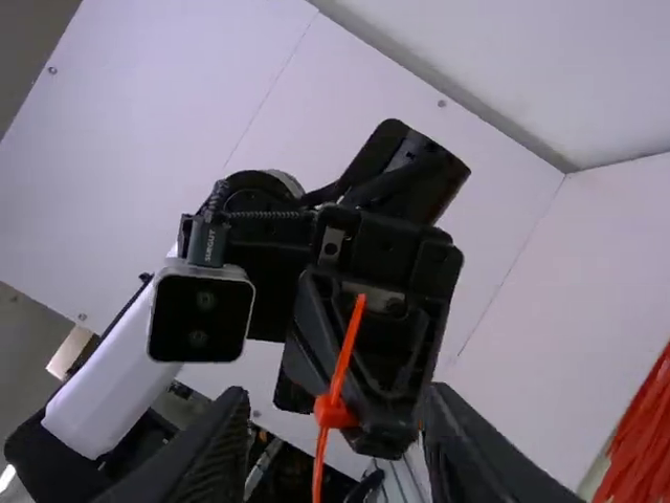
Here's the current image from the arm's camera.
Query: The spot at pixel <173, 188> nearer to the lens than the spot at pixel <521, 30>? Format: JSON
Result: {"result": false}
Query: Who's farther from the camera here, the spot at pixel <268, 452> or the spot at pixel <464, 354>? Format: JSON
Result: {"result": "spot at pixel <268, 452>"}
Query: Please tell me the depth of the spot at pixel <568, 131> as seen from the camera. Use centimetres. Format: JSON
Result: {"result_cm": 75.8}
